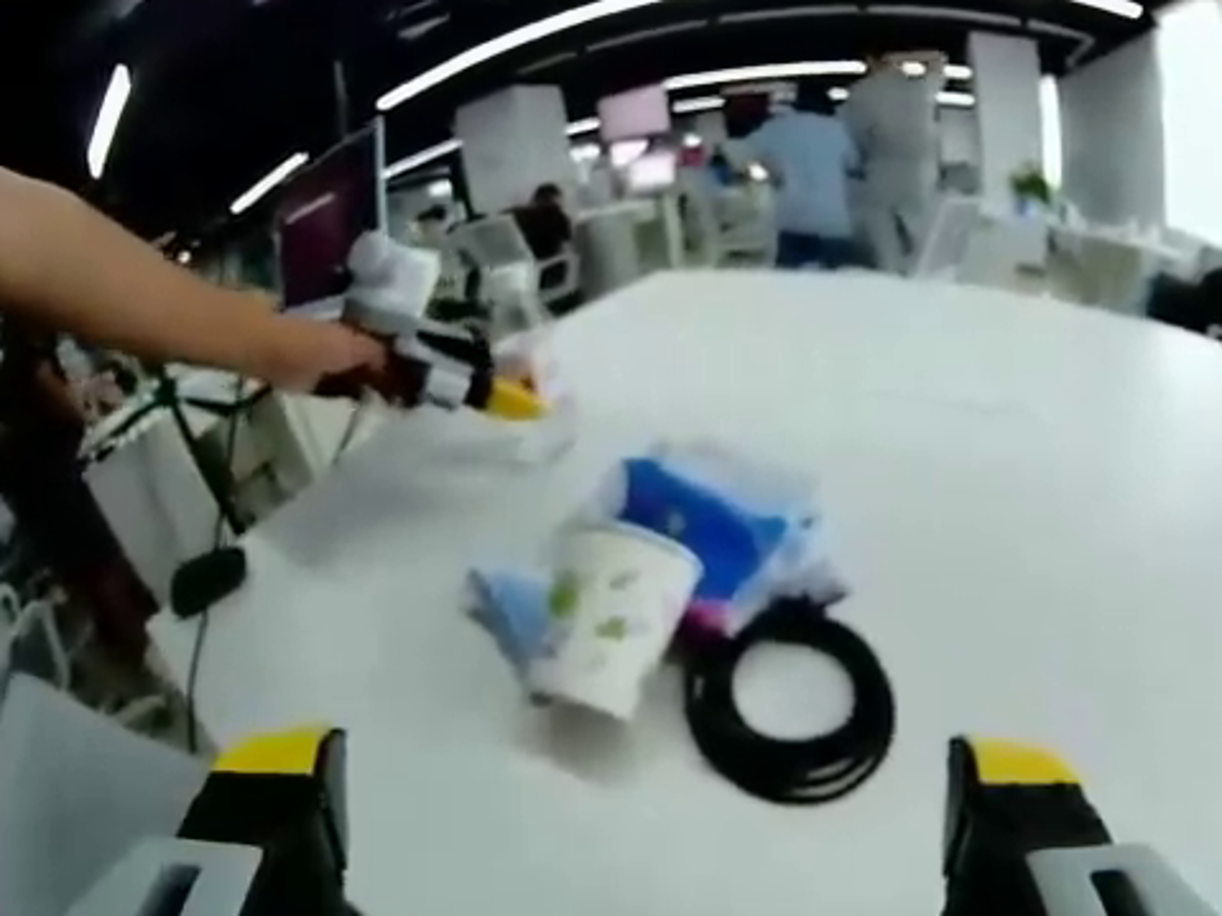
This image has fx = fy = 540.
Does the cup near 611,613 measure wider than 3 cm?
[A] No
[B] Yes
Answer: B
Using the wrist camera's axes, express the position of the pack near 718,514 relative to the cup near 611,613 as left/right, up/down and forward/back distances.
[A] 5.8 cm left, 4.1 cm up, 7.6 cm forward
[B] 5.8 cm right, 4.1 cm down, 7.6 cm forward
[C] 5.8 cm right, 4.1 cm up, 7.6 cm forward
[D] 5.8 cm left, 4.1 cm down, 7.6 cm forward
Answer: C
